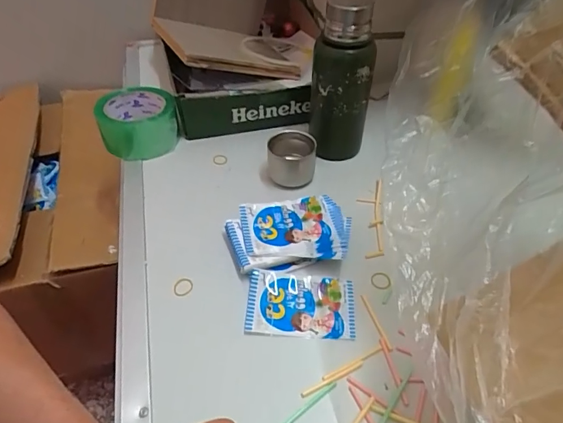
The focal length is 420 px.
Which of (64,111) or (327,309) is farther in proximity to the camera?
(64,111)

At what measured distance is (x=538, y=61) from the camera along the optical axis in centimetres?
25.2

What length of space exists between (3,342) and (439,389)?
0.292m

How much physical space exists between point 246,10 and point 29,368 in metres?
0.693

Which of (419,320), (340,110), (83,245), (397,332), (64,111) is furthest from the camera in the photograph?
(64,111)

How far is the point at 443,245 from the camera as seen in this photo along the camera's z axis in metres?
0.289

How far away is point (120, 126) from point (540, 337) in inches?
19.89

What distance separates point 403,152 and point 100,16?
0.764 metres

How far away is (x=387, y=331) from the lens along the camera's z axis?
39.8 centimetres

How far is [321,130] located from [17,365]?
1.332 ft

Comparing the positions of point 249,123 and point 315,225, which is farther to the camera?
point 249,123

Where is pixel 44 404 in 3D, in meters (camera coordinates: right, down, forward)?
(-0.152, 0.123, 0.271)

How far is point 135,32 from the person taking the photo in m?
0.797

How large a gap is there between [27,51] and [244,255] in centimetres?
90.7

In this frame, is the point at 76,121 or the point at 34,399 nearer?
the point at 34,399

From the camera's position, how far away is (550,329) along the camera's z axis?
23.6 centimetres

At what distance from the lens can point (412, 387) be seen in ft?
1.171

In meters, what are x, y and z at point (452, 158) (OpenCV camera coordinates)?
(0.116, -0.036, 0.286)

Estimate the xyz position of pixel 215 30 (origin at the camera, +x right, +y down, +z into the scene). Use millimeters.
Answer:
(-118, -324, 758)

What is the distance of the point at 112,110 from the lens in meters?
0.595

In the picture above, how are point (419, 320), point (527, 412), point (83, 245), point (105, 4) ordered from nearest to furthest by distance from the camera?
point (527, 412)
point (419, 320)
point (83, 245)
point (105, 4)

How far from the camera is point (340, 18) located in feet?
1.514

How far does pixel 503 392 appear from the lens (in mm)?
232
